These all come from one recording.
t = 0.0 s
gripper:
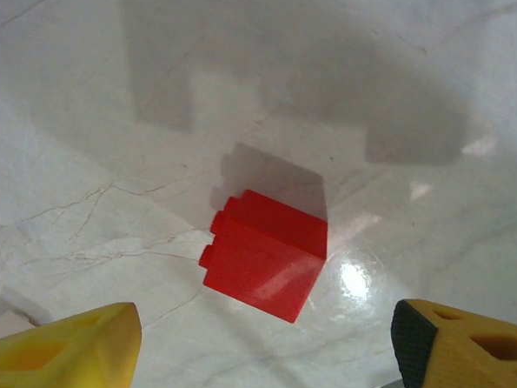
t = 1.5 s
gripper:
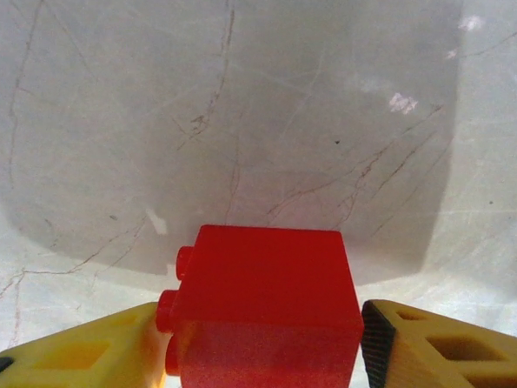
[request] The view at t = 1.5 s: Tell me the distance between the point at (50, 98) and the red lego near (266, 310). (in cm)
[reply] 6.9 centimeters
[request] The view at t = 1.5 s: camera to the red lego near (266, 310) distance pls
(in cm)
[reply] 7.1 centimeters
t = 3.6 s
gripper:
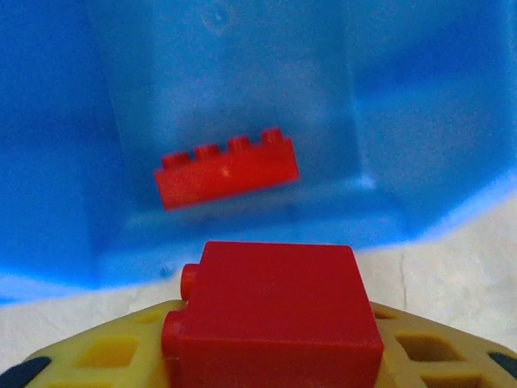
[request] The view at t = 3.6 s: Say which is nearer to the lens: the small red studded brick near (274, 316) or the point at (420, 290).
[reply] the small red studded brick near (274, 316)
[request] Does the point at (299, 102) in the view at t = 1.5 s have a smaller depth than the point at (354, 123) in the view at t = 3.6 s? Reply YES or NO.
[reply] YES
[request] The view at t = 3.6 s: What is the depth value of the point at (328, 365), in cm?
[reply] 6.4 centimeters
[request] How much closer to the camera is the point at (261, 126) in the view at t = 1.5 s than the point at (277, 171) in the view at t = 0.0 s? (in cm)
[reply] 6.4 centimeters
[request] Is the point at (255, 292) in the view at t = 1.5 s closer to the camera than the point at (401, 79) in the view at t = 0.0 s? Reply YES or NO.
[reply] YES
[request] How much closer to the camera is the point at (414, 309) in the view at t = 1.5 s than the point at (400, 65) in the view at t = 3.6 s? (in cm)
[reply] 4.5 centimeters
